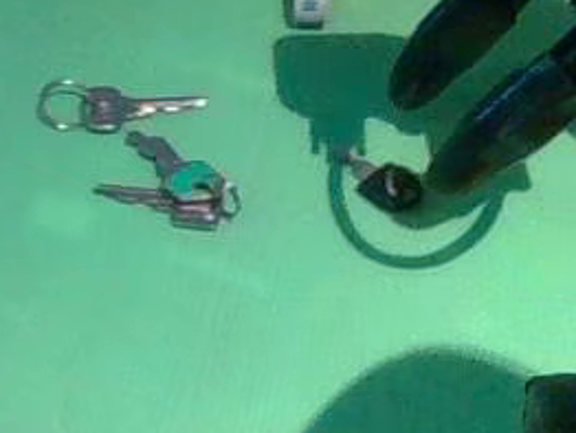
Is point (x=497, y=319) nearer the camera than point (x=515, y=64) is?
yes
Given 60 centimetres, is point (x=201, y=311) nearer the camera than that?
yes
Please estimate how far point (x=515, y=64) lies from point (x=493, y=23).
9.4 centimetres
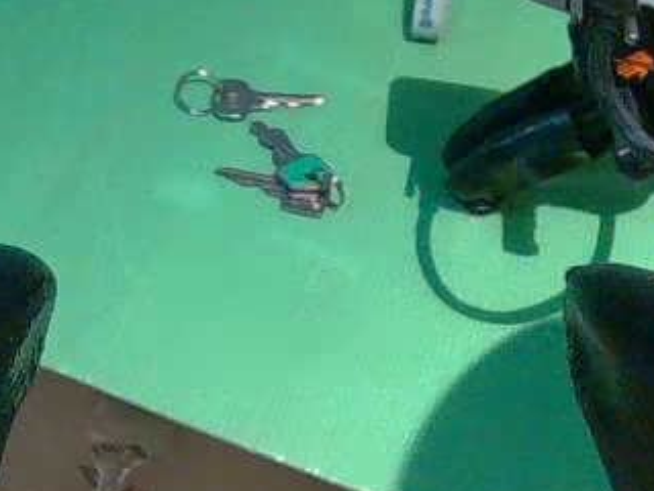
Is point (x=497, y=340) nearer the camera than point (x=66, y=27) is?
yes
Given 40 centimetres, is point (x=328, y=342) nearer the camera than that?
yes
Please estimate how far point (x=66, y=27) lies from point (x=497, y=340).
25.0 centimetres
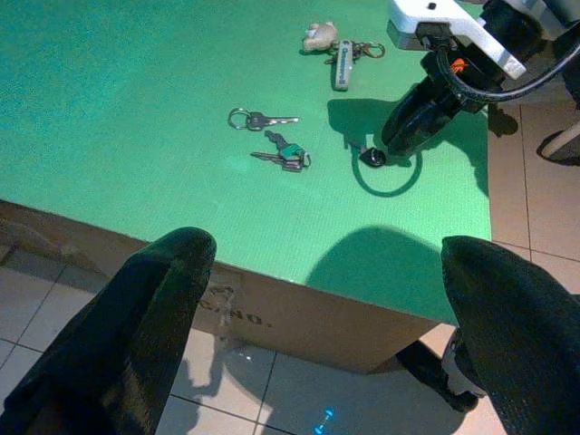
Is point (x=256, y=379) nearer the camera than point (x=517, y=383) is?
no
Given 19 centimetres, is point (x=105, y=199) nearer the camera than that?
no
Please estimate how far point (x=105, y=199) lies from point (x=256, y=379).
55.4 centimetres
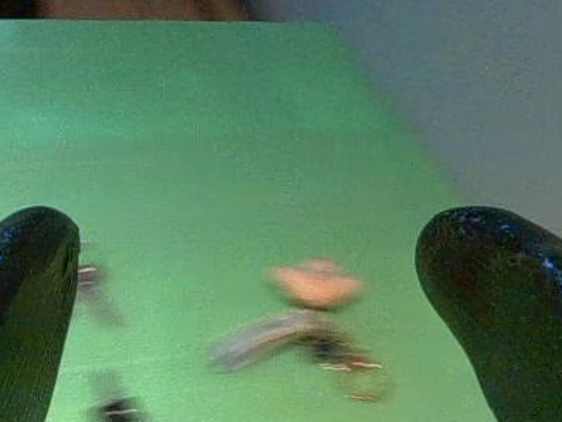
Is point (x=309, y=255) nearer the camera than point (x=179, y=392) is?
no
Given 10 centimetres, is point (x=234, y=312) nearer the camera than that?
no
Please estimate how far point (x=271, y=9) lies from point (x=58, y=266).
81.2 centimetres
